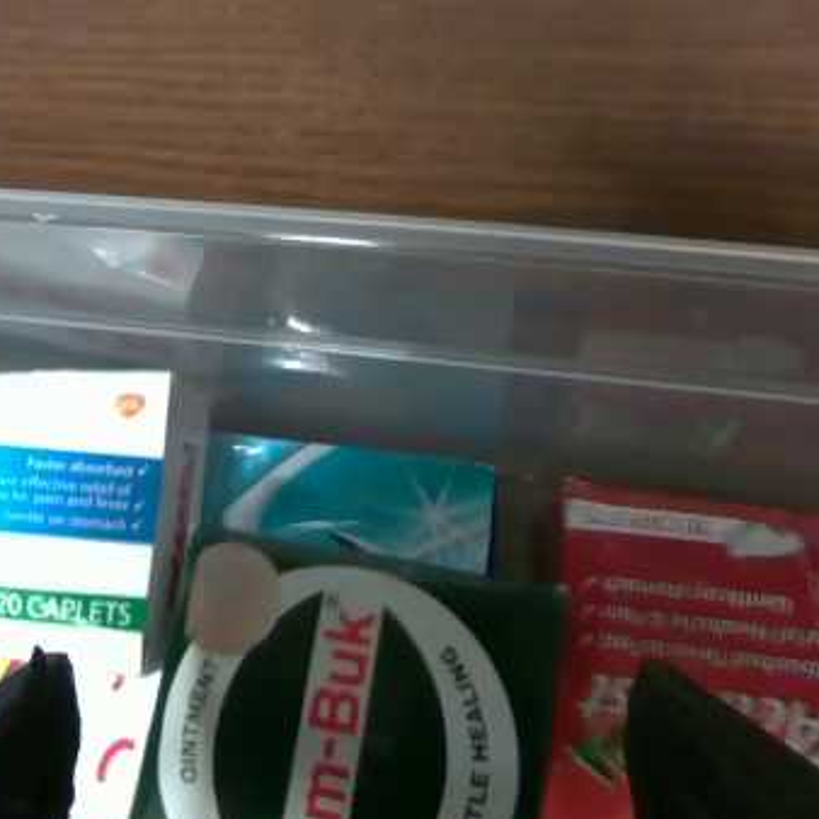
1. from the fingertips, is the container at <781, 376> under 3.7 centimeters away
nope
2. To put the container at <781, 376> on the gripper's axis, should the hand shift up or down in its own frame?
up
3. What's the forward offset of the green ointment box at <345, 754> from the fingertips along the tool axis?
1.5 centimeters
